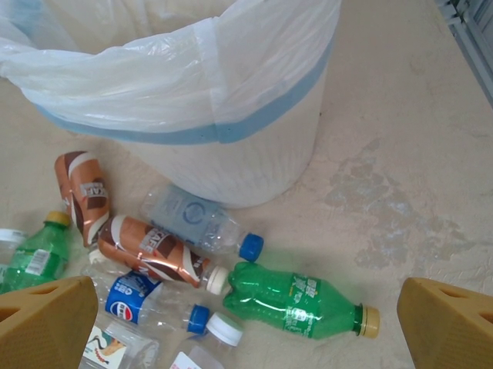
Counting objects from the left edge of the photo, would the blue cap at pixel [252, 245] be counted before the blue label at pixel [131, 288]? no
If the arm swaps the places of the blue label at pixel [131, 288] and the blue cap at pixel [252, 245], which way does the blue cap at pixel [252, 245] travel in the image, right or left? left
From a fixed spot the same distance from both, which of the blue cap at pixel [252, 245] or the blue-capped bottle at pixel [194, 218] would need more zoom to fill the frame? the blue cap
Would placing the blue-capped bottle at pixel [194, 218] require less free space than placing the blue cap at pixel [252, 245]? no
